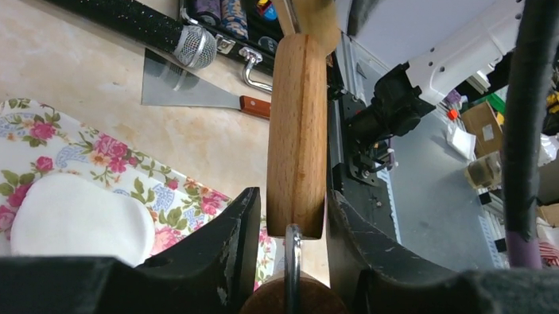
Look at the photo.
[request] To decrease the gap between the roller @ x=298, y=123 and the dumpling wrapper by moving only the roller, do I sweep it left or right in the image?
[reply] Left.
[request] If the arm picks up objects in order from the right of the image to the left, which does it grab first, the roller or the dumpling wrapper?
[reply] The roller.
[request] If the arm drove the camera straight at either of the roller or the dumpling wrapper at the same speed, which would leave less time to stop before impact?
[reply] The roller.
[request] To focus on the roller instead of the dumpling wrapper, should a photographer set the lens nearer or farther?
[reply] Nearer.
